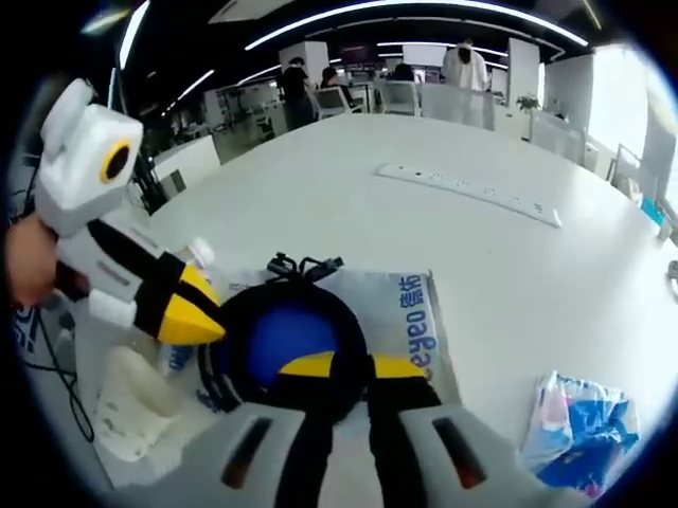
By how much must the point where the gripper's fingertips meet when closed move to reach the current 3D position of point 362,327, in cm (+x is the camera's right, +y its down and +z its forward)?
(-0.2, -0.9, 1.4)

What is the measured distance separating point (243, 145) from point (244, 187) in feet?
14.28

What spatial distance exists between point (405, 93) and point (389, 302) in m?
2.69

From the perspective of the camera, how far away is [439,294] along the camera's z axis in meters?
0.17

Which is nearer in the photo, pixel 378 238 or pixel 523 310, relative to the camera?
pixel 523 310

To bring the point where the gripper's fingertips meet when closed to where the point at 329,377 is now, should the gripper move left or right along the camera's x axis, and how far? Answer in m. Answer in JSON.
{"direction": "left", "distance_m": 0.019}

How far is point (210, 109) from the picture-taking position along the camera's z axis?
354.1 centimetres

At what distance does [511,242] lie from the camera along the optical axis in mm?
195

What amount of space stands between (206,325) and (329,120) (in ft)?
2.87

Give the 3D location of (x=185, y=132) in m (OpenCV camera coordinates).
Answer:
(-3.642, -2.797, 3.389)

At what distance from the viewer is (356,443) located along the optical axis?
9.5 cm

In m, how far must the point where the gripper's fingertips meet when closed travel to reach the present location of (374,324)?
0.02

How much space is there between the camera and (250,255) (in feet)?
0.73

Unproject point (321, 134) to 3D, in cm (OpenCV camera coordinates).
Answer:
(-7.7, -35.2, 56.6)

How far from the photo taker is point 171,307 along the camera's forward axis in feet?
0.32

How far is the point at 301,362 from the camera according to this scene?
9.6 centimetres

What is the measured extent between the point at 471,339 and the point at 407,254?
0.10m

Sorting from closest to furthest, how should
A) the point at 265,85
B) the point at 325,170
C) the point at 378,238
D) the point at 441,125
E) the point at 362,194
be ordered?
the point at 378,238 < the point at 362,194 < the point at 325,170 < the point at 441,125 < the point at 265,85

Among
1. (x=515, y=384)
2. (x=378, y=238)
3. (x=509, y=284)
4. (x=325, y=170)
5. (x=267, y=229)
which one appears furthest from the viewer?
(x=325, y=170)

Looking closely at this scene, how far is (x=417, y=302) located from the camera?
0.14 meters

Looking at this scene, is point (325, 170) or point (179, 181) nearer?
point (325, 170)

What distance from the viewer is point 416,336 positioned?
0.12 m

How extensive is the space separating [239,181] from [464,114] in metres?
1.20

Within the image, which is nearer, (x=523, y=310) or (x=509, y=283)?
(x=523, y=310)

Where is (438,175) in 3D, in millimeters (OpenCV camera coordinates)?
(141, -130, 314)

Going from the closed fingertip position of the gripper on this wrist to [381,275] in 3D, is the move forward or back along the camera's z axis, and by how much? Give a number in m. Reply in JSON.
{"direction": "forward", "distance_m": 0.040}

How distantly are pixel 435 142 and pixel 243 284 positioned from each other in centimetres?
50.0
